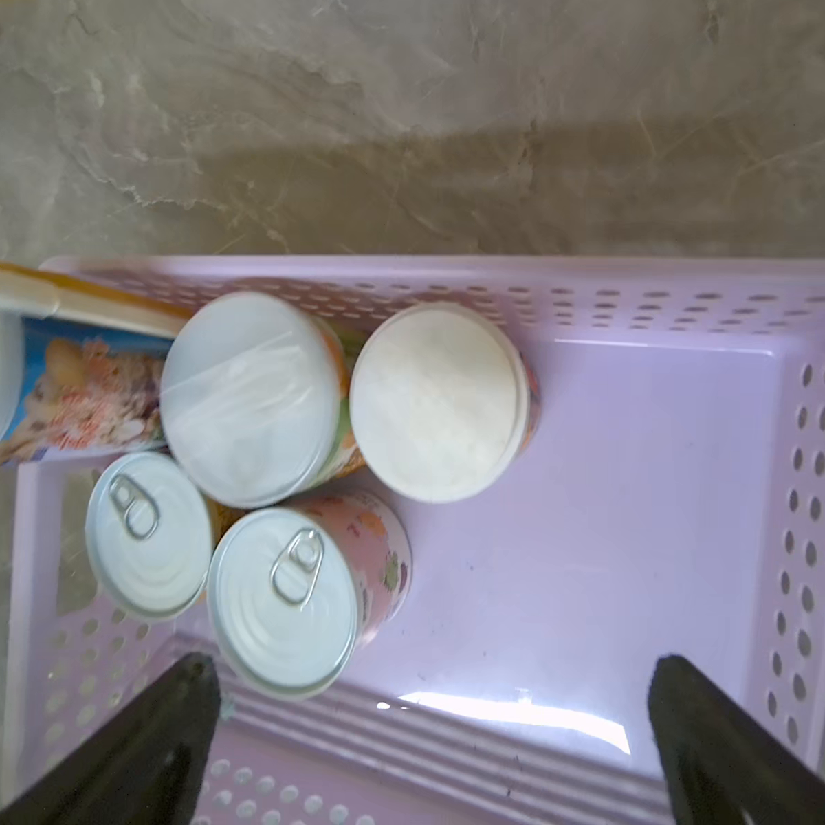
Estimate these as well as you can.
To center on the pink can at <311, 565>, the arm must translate left.
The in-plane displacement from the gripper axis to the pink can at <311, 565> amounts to 0.048 meters left and 0.054 meters down.
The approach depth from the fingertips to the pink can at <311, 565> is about 0.086 meters.
